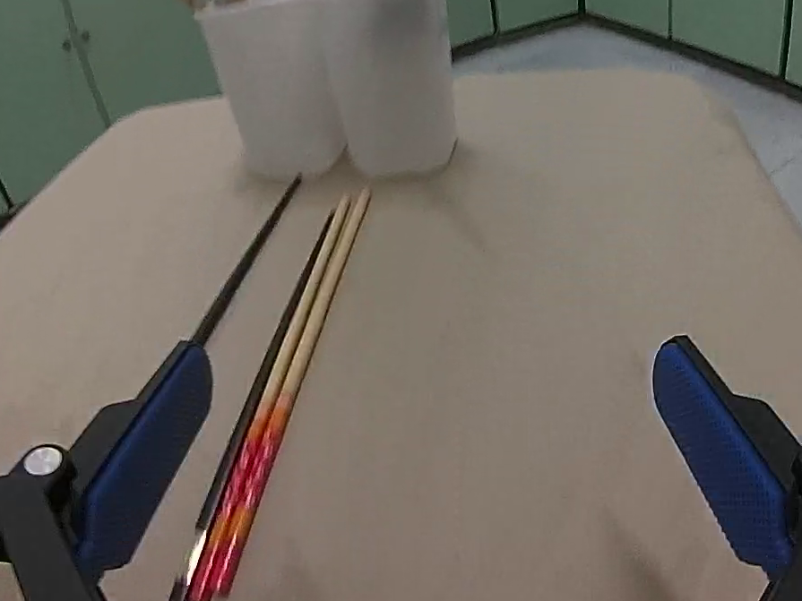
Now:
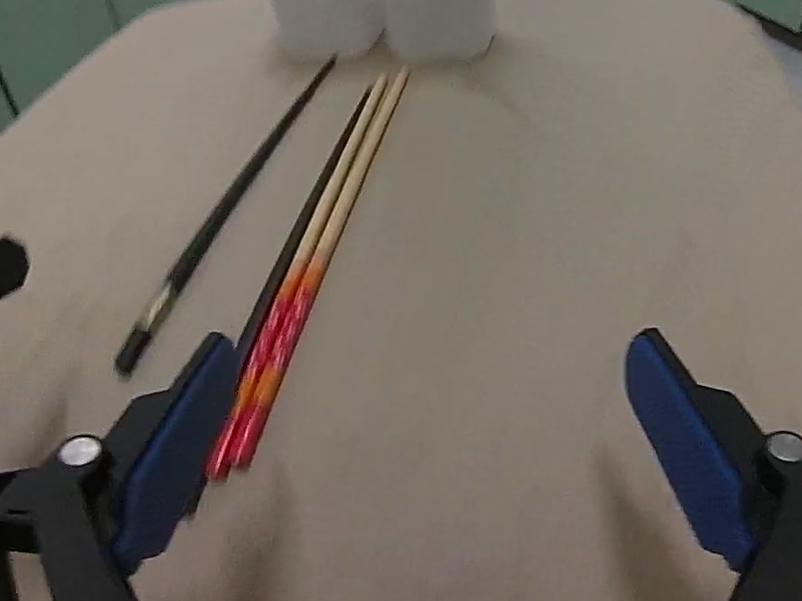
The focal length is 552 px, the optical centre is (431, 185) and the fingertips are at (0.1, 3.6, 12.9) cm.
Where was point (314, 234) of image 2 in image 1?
[280, 370]
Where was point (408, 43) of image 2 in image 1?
[369, 161]
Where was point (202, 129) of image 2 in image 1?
[175, 256]
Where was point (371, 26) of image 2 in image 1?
[333, 144]
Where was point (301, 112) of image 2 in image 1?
[268, 238]
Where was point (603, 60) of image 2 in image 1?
[564, 164]
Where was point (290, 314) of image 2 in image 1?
[259, 455]
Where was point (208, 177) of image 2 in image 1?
[181, 309]
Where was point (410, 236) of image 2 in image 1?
[371, 373]
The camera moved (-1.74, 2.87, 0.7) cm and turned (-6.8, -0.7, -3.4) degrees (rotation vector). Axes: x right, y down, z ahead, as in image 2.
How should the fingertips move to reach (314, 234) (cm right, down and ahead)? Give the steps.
In image 1: (280, 370)
Lens distortion: too large to triangulate
Estimated depth ≈ 21.4 cm
Right of the camera = (x - centre x) * depth / focal length = (314 - 431) * 21.4 / 552 = -4.5 cm
Down from the camera = (y - centre y) * depth / focal length = (234 - 185) * 21.4 / 552 = 1.9 cm
From the fingertips = (right, down, depth) - fingertips = (-4.5, 1.9, 21.4) - (0.1, 3.6, 12.9) = (-4.6, -1.7, 8.5) cm
Between the fingers? no
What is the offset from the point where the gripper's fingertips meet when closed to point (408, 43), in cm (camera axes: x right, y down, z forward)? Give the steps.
In image 1: (369, 161)
Lens distortion: too large to triangulate
Estimated depth ≈ 32.7 cm
Right of the camera ≈ -1.4 cm
Down from the camera ≈ -8.6 cm
From the fingertips = (right, down, depth) - fingertips = (-1.4, -8.6, 32.7) - (0.1, 3.6, 12.9) = (-1.5, -12.2, 19.8) cm
Between the fingers? no
